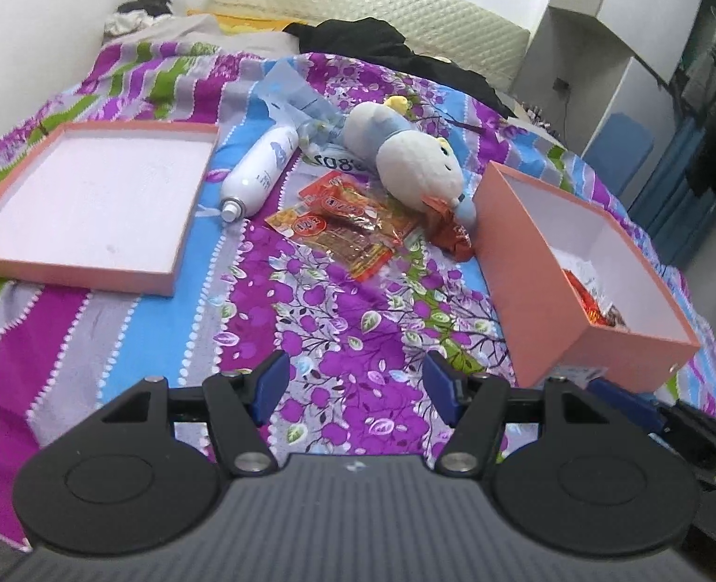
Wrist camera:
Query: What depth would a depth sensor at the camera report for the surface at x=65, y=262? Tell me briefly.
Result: The surface at x=65, y=262 sits about 279 mm away.
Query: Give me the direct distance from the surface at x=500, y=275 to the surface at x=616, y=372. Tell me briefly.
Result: It's about 200 mm.
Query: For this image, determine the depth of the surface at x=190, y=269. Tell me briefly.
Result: That's 332 mm.
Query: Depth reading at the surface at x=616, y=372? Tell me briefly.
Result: 325 mm.
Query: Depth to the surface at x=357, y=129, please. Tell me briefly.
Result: The camera is 513 mm from the surface at x=357, y=129.
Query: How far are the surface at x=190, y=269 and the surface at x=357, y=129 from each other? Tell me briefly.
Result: Around 343 mm, point to point.
